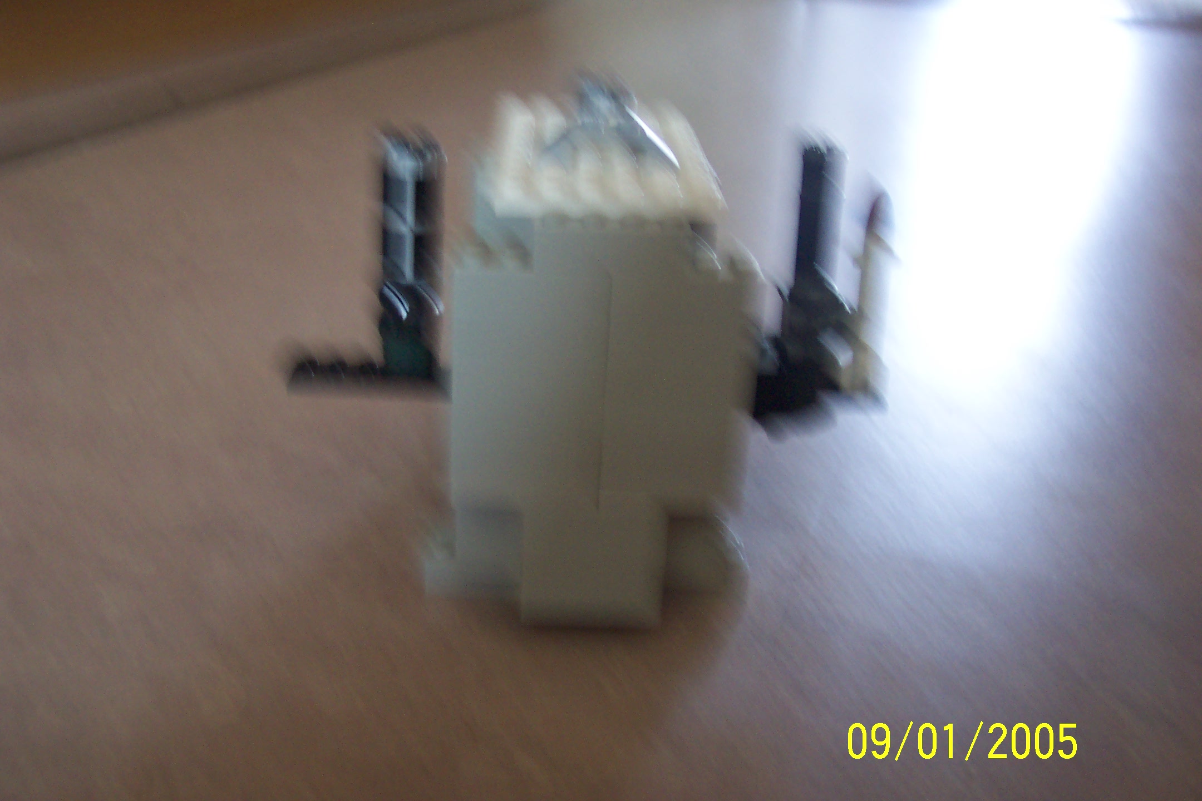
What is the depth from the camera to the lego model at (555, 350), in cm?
31.2
